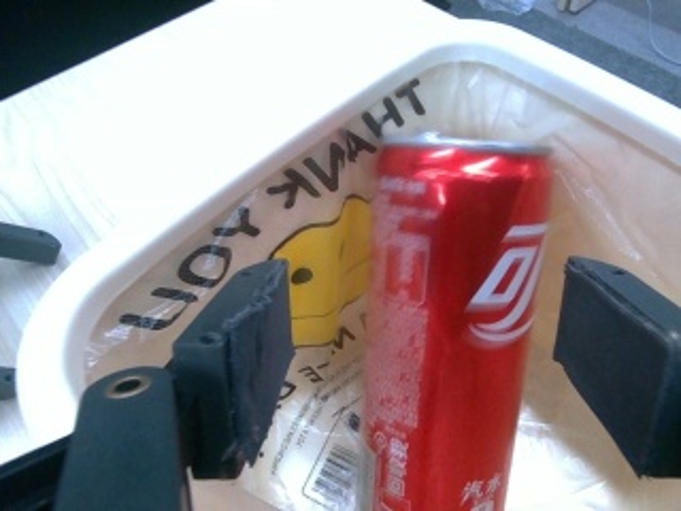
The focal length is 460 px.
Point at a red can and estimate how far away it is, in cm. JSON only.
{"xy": [462, 188], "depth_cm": 12.5}
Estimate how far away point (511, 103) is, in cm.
15.0
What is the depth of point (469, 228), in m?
0.127
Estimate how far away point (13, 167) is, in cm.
33.2
